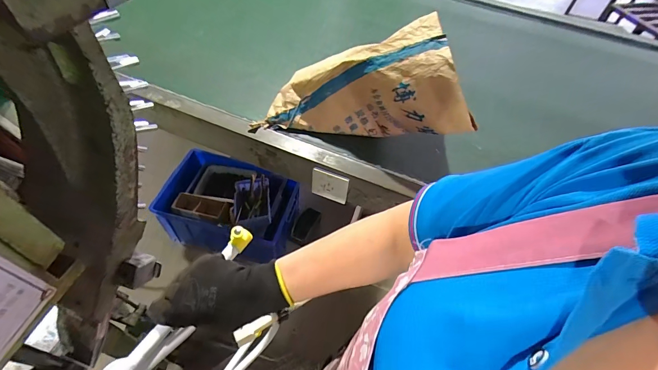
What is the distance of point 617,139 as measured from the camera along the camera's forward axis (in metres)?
0.23

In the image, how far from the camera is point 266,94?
1026 mm

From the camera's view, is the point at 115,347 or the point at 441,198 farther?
the point at 115,347

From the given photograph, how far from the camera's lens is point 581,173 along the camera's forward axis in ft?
0.74

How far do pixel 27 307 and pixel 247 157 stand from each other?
70.8 centimetres

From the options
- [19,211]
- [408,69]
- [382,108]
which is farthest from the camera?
[382,108]

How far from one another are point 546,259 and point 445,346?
0.260ft

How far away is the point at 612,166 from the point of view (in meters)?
0.21

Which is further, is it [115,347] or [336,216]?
[336,216]

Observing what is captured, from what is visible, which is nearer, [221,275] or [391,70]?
[221,275]

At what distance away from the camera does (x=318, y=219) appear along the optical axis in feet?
5.82

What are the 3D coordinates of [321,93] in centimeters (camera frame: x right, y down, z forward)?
(-1.7, -21.9, 80.7)

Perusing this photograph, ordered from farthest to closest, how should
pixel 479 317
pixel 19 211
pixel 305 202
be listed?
pixel 305 202, pixel 479 317, pixel 19 211

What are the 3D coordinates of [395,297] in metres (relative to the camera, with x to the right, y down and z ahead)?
(0.048, 0.082, 0.246)

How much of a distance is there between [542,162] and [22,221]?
0.33 meters

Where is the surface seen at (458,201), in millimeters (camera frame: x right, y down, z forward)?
(121, 16, 317)

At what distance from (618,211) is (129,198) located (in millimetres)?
293

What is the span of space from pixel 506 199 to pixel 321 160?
0.54 metres

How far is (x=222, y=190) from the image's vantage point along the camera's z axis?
5.182 feet

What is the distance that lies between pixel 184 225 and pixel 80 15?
141.2 cm

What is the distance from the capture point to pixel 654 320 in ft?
0.49

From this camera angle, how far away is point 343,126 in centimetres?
83.3

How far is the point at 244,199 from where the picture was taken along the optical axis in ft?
4.71
